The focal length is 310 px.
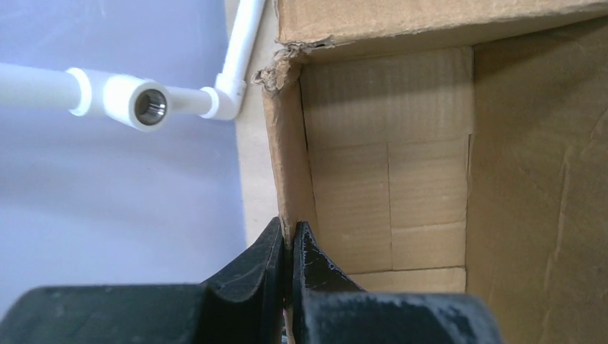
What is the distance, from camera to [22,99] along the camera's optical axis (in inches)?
7.36

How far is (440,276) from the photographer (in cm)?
26.9

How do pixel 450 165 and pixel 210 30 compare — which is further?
pixel 210 30

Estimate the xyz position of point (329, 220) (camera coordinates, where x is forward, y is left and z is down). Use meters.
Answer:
(0.272, -0.019, 0.041)

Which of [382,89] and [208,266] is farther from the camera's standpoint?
[208,266]

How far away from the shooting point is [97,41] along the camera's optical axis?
0.902ft

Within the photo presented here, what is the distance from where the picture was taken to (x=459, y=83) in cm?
22.8

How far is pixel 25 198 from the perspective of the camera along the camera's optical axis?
22.9cm

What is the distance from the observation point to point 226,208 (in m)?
0.394

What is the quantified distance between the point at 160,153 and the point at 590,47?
0.346m

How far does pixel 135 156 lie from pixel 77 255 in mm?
101

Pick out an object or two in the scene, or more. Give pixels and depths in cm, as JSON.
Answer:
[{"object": "brown cardboard box", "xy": [283, 158], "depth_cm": 12.6}]

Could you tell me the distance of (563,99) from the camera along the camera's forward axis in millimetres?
156

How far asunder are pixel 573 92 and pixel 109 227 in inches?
13.84

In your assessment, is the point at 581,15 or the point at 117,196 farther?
the point at 117,196

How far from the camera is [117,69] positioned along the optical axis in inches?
11.46

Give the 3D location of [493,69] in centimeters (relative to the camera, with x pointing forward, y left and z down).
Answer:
(20.0, -12.1, -6.8)

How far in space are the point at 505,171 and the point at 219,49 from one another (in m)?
0.338
